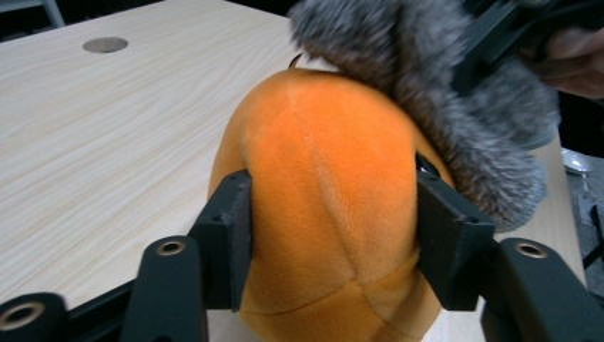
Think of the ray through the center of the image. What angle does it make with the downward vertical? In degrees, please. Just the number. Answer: 46
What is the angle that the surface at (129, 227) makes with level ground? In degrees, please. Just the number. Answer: 0
